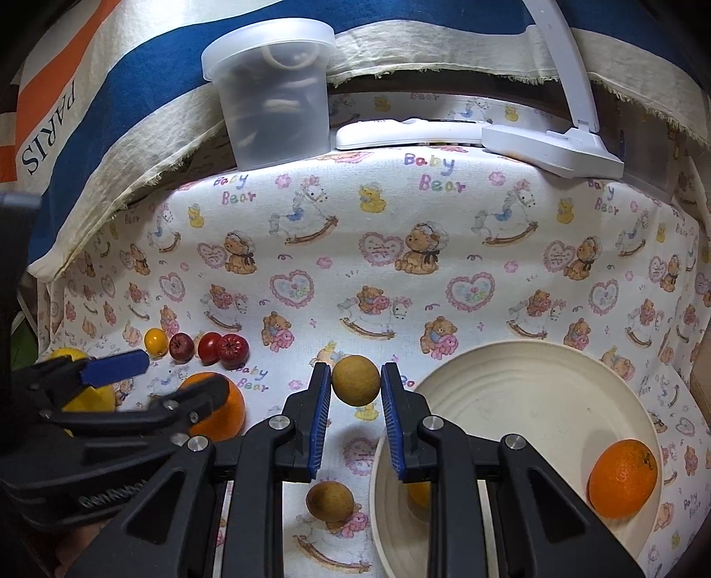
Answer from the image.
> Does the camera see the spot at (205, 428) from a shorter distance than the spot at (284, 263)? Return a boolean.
True
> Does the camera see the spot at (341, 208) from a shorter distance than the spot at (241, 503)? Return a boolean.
False
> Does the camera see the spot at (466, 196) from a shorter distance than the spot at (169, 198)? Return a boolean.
True
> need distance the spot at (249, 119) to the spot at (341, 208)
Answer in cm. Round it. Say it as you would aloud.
Ten centimetres.
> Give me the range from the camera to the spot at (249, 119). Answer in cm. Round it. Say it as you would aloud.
Fifteen centimetres.
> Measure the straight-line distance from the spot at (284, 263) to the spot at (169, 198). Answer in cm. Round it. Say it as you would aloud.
Twelve centimetres.
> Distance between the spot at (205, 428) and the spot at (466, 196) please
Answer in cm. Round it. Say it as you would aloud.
Twenty-one centimetres.
